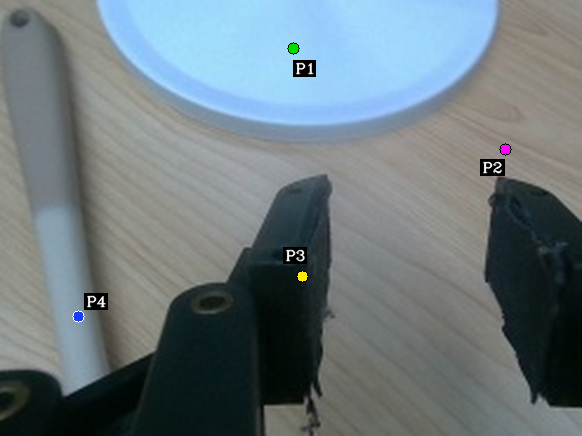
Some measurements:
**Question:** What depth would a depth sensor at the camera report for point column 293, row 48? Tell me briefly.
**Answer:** Roughly 248 mm.

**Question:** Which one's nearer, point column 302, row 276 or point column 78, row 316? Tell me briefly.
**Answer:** Point column 302, row 276, I think.

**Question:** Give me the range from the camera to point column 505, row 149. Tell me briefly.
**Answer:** Somewhere near 229 mm.

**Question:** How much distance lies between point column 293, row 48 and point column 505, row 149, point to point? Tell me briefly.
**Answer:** 113 mm or so.

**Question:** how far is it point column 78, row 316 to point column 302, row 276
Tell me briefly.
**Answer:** Best guess: 135 mm.

